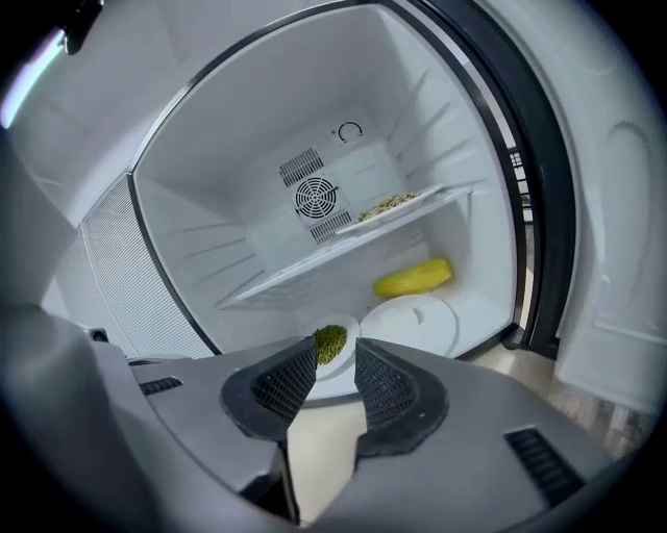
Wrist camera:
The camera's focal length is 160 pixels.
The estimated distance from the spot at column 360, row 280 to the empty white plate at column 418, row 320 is 154mm.
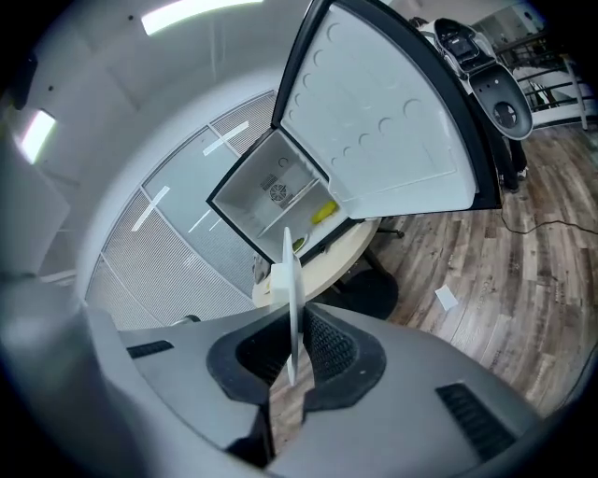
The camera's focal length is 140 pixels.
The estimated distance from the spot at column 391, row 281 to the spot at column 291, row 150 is 1149mm.
